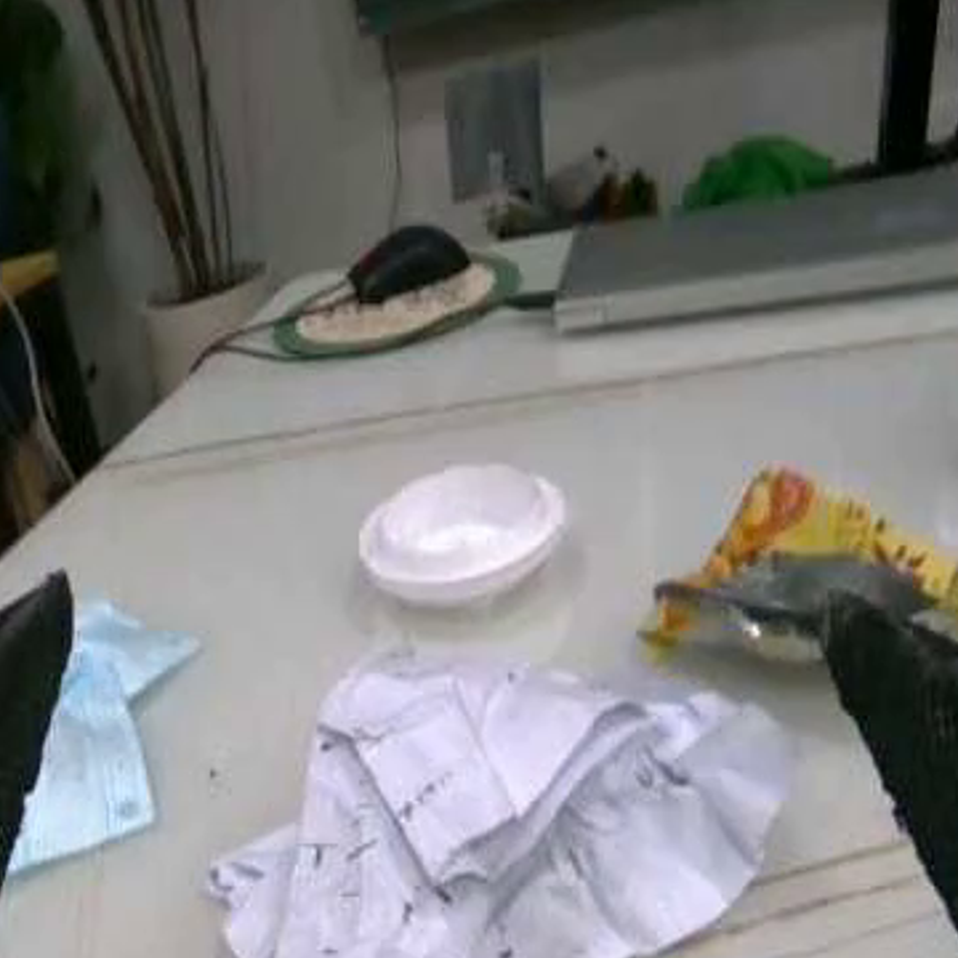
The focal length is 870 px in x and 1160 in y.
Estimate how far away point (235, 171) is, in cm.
260.6
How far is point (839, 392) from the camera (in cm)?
44.5
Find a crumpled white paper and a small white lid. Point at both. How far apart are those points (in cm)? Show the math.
Crumpled white paper: at (506, 831), depth ≈ 21.6 cm
Small white lid: at (461, 525), depth ≈ 42.4 cm
Offset in the image plane ≈ 7.1 cm
Depth offset = 42.4 − 21.6 = 20.8 cm
Distance = √(offset in the image plane² + depth offset²) = √(7.1² + 20.8²) = 22.0 cm
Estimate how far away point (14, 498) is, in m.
2.229
